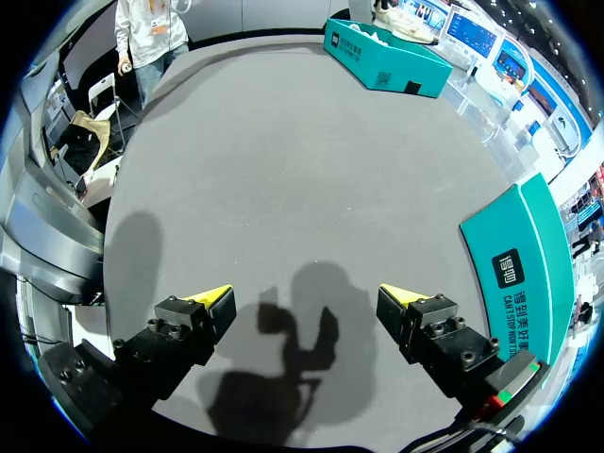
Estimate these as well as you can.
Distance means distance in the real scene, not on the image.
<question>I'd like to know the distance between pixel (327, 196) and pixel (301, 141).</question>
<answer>11.6 centimetres</answer>
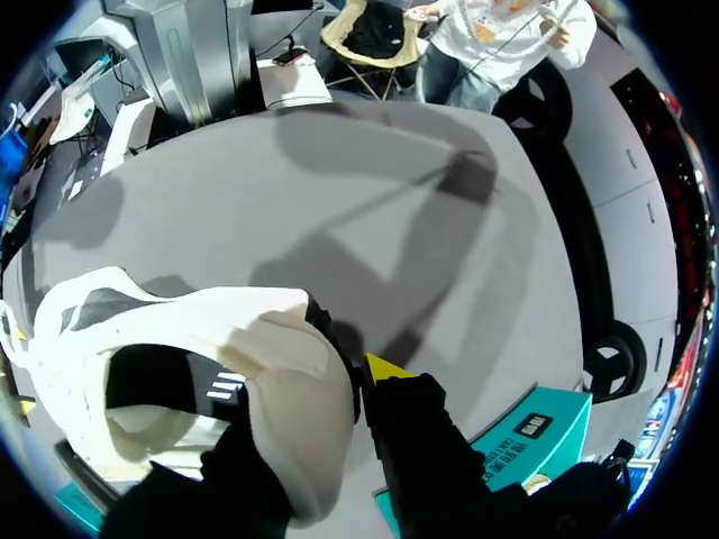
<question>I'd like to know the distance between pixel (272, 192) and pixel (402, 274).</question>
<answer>20.1 centimetres</answer>
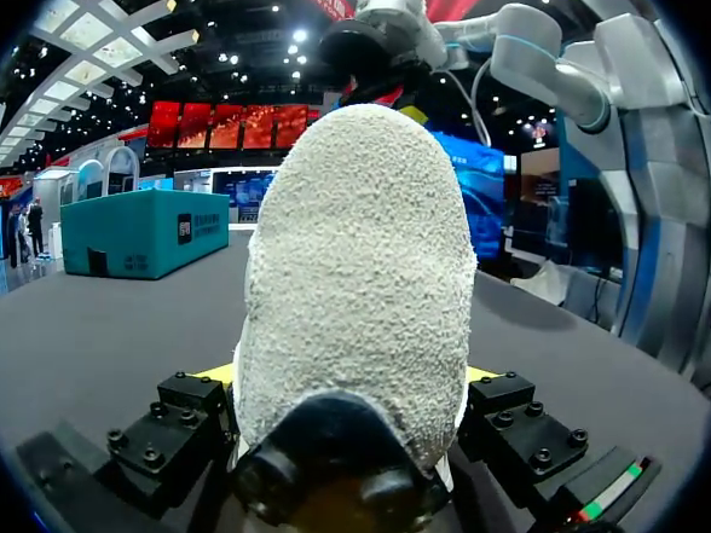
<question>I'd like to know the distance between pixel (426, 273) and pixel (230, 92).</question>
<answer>706.2 centimetres</answer>
